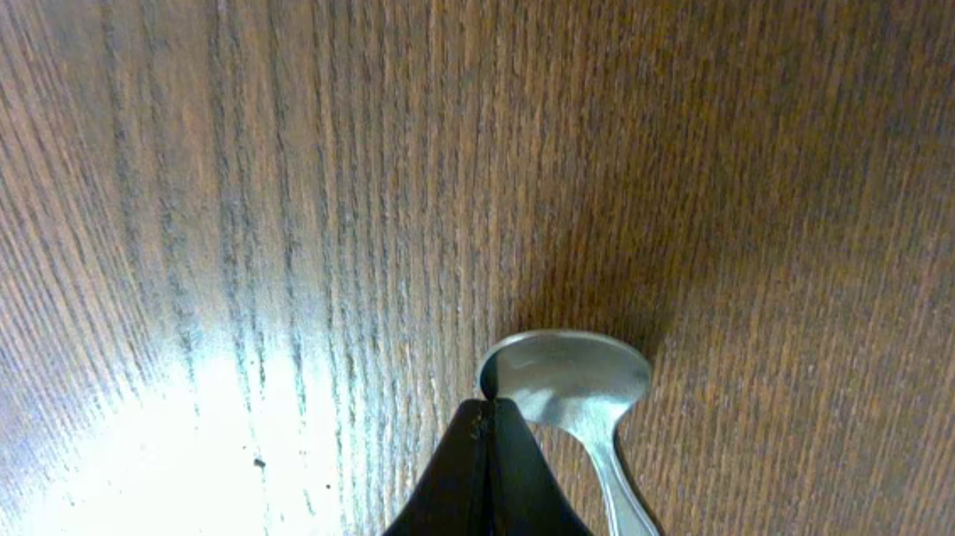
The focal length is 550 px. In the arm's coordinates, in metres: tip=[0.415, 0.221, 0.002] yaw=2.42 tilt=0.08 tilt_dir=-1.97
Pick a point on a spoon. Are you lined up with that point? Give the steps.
Spoon: at (572, 374)
Where the gripper would land: (490, 395)
Offset right in the image ≈ 0.015 m
Offset up in the image ≈ 0.007 m
Image right, in the arm's axes = (cos(yaw), sin(yaw)) = (cos(2.42), sin(2.42)) = (-0.751, 0.661)
Image up, in the arm's axes = (-sin(yaw), cos(yaw)) = (-0.661, -0.751)
Move = offset right × image right + offset up × image up = 0.015 × (-0.751, 0.661) + 0.007 × (-0.661, -0.751) = (-0.016, 0.005) m
Goal = tip + move = (0.415, 0.221) + (-0.016, 0.005) = (0.399, 0.226) m
Distance to move = √((-0.016)² + 0.005²) = 0.017 m
Lined up (within 0.02 m)? 0.017 < 0.02, so yes
